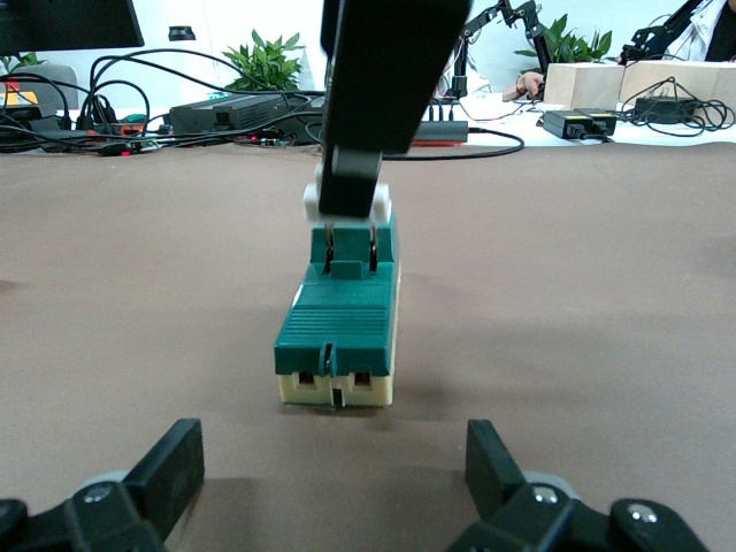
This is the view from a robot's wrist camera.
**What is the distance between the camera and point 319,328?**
17 cm

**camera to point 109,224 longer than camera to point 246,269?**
Yes

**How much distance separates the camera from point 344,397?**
17 cm

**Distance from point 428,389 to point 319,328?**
5 cm

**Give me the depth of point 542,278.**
26 cm

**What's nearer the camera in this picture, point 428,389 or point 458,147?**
Point 428,389

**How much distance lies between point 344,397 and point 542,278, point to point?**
15 cm

